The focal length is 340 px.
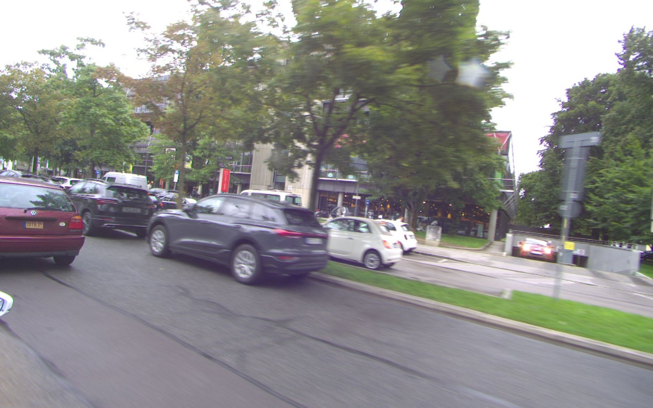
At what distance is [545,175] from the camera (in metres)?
41.6

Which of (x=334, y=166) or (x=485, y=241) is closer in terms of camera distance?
(x=334, y=166)

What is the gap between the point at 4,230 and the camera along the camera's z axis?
3893mm

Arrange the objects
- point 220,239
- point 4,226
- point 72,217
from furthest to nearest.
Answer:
point 220,239 > point 72,217 > point 4,226

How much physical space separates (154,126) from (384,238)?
971 cm

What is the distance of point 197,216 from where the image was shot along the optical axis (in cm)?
737

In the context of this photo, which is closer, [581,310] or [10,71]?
[581,310]

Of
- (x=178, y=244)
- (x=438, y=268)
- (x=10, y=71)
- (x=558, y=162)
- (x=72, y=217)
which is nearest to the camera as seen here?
(x=72, y=217)

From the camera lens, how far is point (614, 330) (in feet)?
20.0

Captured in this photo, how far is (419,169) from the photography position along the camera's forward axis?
8.14 m

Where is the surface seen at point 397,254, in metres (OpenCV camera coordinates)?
(2.13, 1.23, 10.29)

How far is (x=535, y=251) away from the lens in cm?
1998

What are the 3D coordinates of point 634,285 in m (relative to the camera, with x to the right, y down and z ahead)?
(12.68, 2.87, 13.88)

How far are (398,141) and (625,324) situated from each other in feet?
18.6

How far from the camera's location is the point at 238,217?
22.1 feet

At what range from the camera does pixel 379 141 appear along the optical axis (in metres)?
9.44

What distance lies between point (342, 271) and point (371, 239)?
6.90ft

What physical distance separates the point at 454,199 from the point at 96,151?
22702 mm

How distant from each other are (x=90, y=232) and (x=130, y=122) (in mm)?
11837

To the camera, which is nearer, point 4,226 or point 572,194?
point 4,226

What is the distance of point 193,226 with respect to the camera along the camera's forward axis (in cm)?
727

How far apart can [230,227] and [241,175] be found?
39.7 metres

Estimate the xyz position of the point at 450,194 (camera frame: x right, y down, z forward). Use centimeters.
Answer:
(993, -148, 2725)
